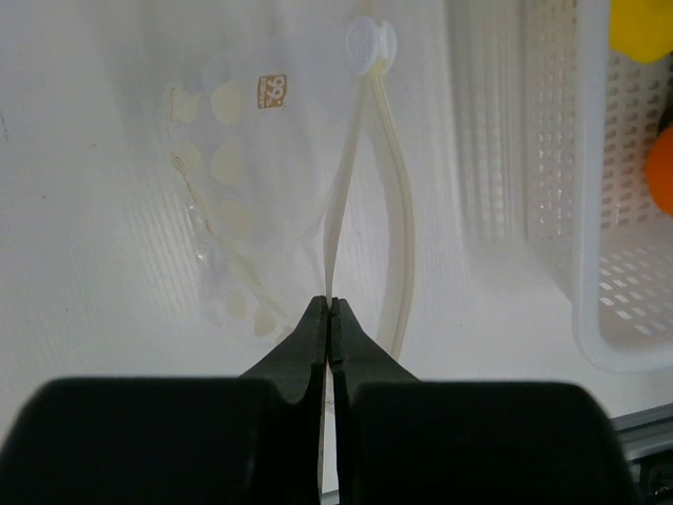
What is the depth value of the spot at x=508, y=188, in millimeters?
The camera is 289 millimeters from the spot at x=508, y=188.
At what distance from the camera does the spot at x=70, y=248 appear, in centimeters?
The camera is 25.3 centimeters from the spot at x=70, y=248.
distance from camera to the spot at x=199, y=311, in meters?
It's about 0.277 meters away.
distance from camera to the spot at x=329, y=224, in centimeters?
The camera is 27.3 centimeters from the spot at x=329, y=224.
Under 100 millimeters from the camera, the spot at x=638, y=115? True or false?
False.
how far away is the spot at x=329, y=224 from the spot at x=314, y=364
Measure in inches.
It comes to 7.5 inches.
